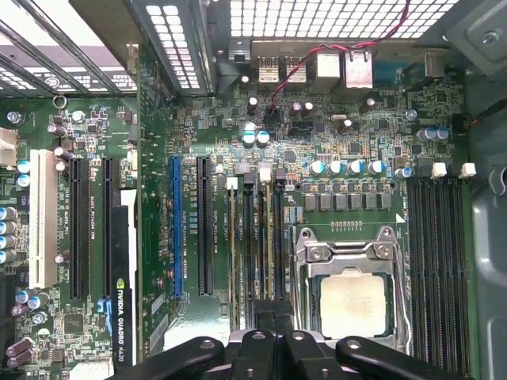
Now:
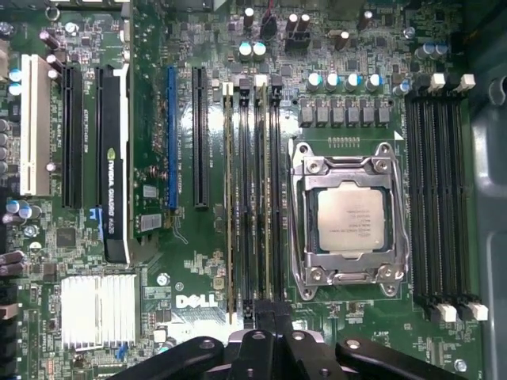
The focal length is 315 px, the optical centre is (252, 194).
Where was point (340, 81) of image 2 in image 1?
[343, 166]
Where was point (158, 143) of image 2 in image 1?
[164, 248]
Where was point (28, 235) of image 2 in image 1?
[36, 322]
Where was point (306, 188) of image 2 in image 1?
[309, 275]
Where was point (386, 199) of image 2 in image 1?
[387, 285]
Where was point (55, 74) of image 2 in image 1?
[63, 167]
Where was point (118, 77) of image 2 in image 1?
[126, 207]
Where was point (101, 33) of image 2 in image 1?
[106, 120]
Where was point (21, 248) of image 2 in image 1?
[30, 334]
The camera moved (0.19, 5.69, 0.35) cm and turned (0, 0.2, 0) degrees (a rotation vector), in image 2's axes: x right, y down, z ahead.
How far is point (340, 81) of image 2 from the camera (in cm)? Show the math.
In image 1: (343, 166)
Lens distortion: small
Without the rotation = (343, 166) rotated by (0, -0.2, 0) degrees = (342, 166)
Parallax in y = 166 - 81 = 85 px
Pixels from centre = 166 - 194 = -28 px
Depth = (focal length * move down - pixels from centre * move ahead) / parallax = (315 * 5.69 - (-28) * 0.35) / 85 = (1792.35 - (-9.8)) / 85 = 1802.15 / 85 = 21.2 cm
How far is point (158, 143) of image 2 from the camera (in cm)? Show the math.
In image 1: (164, 248)
Lens distortion: small
Without the rotation = (164, 248) rotated by (0, -0.2, 0) degrees = (163, 248)
Parallax in y = 248 - 143 = 105 px
Pixels from centre = 248 - 194 = 54 px
Depth = (focal length * move down - pixels from centre * move ahead) / parallax = (315 * 5.69 - 54 * 0.35) / 105 = (1792.35 - 18.9) / 105 = 1773.45 / 105 = 16.9 cm
